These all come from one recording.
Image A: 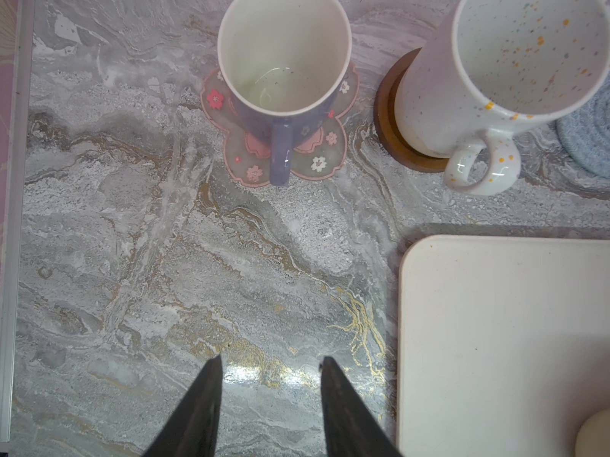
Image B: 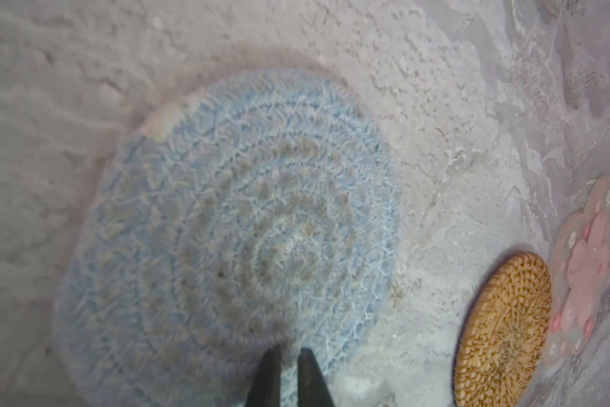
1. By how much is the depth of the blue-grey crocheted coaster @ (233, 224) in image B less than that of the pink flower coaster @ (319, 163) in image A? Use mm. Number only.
164
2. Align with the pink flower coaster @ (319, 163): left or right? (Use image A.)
right
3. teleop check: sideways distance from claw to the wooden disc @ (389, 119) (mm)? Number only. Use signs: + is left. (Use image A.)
-113
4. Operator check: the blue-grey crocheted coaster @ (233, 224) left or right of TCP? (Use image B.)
left
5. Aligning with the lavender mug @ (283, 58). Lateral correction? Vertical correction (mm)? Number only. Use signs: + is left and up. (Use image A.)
-15, +109
